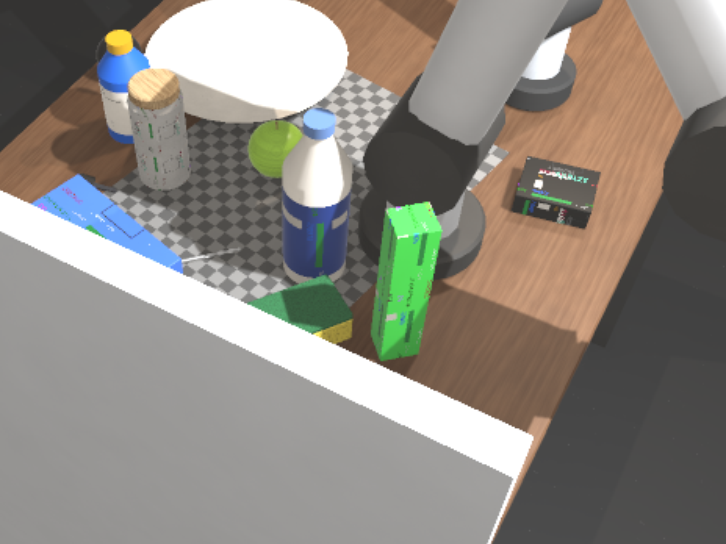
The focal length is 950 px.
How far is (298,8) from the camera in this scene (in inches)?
51.85

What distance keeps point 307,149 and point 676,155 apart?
0.346 metres

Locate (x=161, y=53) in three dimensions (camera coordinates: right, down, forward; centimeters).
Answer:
(-26.5, -28.9, 125.0)

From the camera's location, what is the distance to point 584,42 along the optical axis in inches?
52.30

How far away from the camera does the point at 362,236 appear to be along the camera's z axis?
105.7cm

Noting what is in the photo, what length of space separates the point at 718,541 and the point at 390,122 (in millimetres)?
1288

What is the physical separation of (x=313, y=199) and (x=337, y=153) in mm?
49

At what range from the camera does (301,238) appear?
38.50 inches

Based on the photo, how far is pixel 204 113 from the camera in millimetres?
1174

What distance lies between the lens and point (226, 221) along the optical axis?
1.088m

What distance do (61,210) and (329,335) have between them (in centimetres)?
31.6

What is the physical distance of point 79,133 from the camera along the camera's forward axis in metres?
1.170

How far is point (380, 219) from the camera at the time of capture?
1055mm

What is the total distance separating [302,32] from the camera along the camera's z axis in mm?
1301

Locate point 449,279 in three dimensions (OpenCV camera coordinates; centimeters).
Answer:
(9.2, 0.8, 105.3)

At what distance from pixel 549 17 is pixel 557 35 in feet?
1.236

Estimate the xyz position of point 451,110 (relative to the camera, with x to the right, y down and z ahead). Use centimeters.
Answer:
(7.8, -14.7, 89.2)
